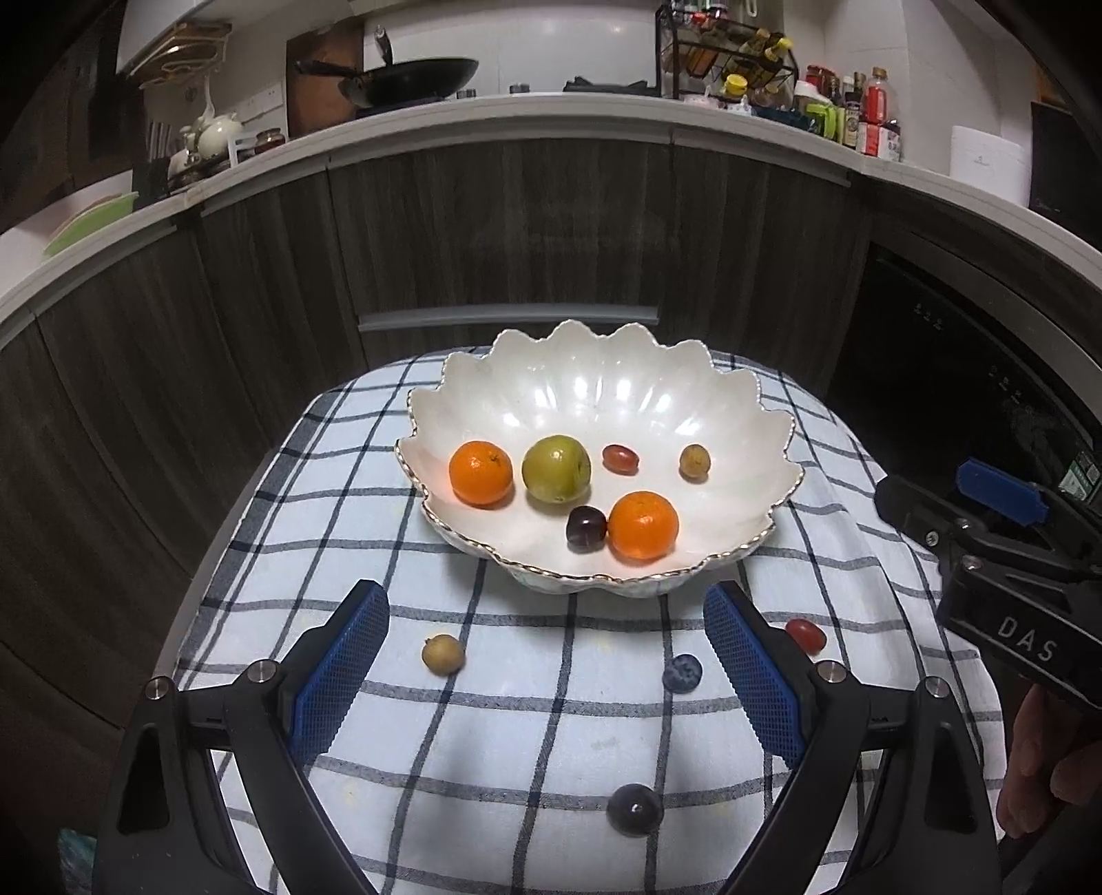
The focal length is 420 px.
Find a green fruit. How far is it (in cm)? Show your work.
Location: (555, 469)
Edges: (545, 437), (568, 504)
Apparent size = √((568 - 545)² + (504 - 437)²) = 71 px
Real size ≈ 4.7 cm
Distance from the camera = focal length · real size / apparent size = 420 · 4.7 / 71 = 27.8 cm
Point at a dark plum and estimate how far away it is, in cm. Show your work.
Location: (586, 527)
Edges: (586, 505), (586, 552)
Apparent size = 552 - 505 = 47 px
Real size ≈ 3.0 cm
Distance from the camera = focal length · real size / apparent size = 420 · 3.0 / 47 = 26.8 cm
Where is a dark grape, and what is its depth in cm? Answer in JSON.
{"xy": [634, 809], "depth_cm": 14.1}
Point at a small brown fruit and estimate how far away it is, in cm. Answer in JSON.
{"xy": [694, 460], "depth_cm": 30.7}
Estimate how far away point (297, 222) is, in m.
0.60
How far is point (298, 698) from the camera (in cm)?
6.2
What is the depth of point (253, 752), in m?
0.05
